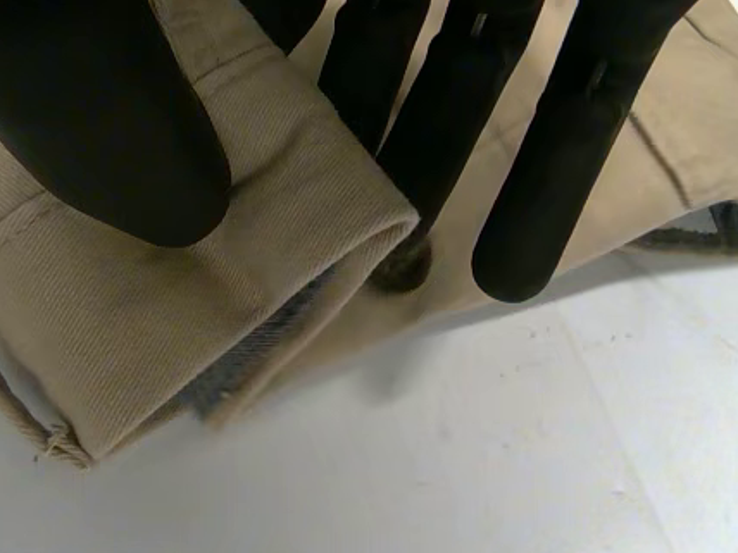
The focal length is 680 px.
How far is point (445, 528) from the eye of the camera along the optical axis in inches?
6.21

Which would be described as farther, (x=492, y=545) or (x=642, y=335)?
(x=642, y=335)

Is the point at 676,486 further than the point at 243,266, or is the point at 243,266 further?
the point at 676,486

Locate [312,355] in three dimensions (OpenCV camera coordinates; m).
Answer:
(-0.013, 0.018, 0.154)

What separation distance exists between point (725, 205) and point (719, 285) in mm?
35

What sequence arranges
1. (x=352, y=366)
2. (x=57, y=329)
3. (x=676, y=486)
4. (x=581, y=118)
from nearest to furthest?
(x=57, y=329) < (x=581, y=118) < (x=352, y=366) < (x=676, y=486)

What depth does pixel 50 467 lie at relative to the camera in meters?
0.119

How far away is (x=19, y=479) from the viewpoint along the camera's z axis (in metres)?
0.116

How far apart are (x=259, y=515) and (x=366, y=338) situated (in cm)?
4.8

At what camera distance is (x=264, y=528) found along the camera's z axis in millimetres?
135

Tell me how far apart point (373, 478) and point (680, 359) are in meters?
0.122

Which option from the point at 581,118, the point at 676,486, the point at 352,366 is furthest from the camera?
the point at 676,486

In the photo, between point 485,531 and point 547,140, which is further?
point 485,531

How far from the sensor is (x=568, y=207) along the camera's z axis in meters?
0.134

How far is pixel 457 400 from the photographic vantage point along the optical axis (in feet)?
0.567

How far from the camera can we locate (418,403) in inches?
6.53

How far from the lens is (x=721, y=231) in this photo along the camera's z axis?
10.35 inches

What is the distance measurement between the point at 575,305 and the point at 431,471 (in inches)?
2.99

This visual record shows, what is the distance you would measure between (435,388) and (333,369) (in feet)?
0.094

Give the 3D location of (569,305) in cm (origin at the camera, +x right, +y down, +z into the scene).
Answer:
(5.9, 0.9, 20.8)

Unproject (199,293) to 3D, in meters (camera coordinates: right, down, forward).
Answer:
(-0.028, 0.003, 0.108)

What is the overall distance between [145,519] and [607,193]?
0.162 metres

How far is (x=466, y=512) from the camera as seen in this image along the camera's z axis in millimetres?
162
